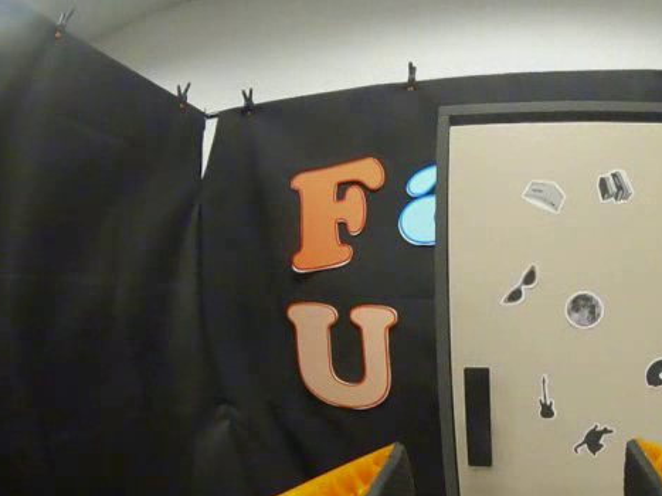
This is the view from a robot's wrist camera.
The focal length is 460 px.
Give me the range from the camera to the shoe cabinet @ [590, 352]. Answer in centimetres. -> Around 44.5 cm
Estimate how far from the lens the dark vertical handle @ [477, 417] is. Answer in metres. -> Around 0.476 m
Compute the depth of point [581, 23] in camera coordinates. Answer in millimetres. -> Around 1592 mm
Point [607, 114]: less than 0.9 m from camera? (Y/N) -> Y
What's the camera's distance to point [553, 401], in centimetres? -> Around 45.3 cm
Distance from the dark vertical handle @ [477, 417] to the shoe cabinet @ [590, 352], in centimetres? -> Around 15.7 cm
